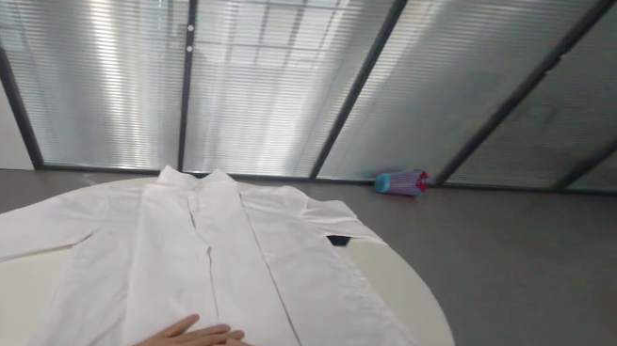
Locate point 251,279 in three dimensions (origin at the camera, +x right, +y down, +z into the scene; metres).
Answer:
(-0.077, 0.214, 0.440)

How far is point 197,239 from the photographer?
0.499 m

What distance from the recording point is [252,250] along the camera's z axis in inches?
20.38

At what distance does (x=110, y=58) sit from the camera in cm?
325.8

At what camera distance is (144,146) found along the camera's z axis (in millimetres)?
4949

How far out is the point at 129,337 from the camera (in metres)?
0.276

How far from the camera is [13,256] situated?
341mm

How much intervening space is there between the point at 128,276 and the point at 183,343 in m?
0.174

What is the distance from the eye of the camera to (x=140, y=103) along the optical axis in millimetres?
4823

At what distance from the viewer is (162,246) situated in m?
0.454

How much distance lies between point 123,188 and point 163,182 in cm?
9.9

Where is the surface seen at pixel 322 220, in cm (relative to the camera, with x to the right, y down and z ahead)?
(3.2, 13.5, 69.0)

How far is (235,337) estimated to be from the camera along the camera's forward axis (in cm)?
31.9

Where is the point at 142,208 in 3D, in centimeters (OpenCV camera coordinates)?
(-33.2, 8.5, 55.7)
